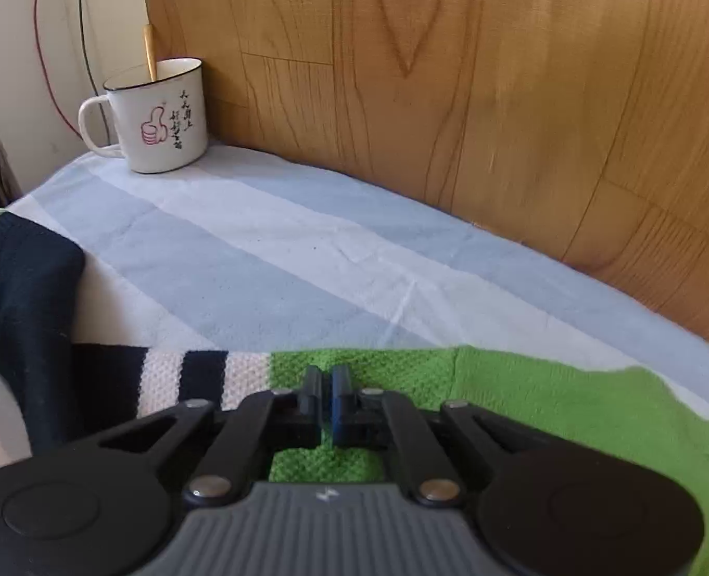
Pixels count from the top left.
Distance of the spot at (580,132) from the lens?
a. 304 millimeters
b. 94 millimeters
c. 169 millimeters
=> c
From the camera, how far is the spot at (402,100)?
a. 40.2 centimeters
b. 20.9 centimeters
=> b
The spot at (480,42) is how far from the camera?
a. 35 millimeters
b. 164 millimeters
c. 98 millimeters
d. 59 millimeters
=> b
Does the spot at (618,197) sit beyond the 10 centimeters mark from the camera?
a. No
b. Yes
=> b
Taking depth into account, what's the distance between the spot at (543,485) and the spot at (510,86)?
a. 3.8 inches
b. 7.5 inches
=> b
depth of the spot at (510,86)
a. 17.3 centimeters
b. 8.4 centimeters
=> a
